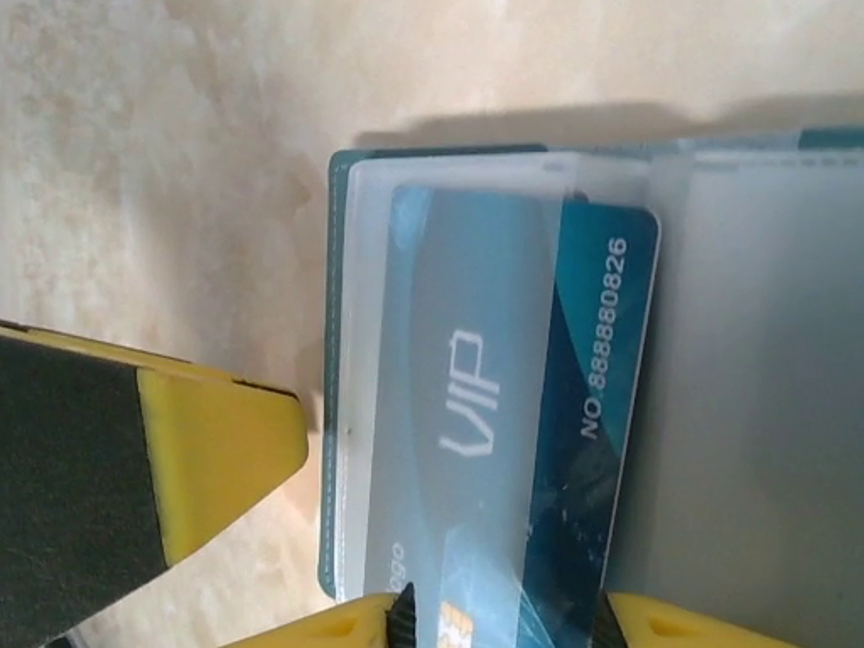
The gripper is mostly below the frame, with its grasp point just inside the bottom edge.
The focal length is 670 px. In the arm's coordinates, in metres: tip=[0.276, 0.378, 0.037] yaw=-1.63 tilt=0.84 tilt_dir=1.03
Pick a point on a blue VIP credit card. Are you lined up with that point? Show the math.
Blue VIP credit card: at (502, 385)
Spot straight below the gripper: (548, 604)
Error right in the picture ≈ -0.008 m
Error up in the picture ≈ 0.033 m
Picture right, in the arm's axes = (cos(yaw), sin(yaw)) = (cos(-1.63), sin(-1.63)) = (-0.059, -0.998)
Picture up, in the arm's axes = (-sin(yaw), cos(yaw)) = (0.998, -0.059)
Move = error right × picture right + error up × picture up = -0.008 × (-0.059, -0.998) + 0.033 × (0.998, -0.059) = (0.033, 0.006) m
New position = tip + move = (0.276, 0.378) + (0.033, 0.006) = (0.309, 0.384) m
Distance to move = √(0.033² + 0.006²) = 0.034 m
Lined up (within 0.02 m)? 0.034 ≥ 0.02, so no
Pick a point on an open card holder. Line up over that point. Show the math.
Open card holder: at (343, 301)
Spot straight below the gripper: (548, 604)
Error right in the picture ≈ -0.057 m
Error up in the picture ≈ 0.047 m
Picture right, in the arm's axes = (cos(yaw), sin(yaw)) = (cos(-1.63), sin(-1.63)) = (-0.059, -0.998)
Picture up, in the arm's axes = (-sin(yaw), cos(yaw)) = (0.998, -0.059)
Move = error right × picture right + error up × picture up = -0.057 × (-0.059, -0.998) + 0.047 × (0.998, -0.059) = (0.050, 0.054) m
New position = tip + move = (0.276, 0.378) + (0.050, 0.054) = (0.326, 0.432) m
Distance to move = √(0.050² + 0.054²) = 0.074 m
Already lined up (within 0.02 m)? 0.074 ≥ 0.02, so no
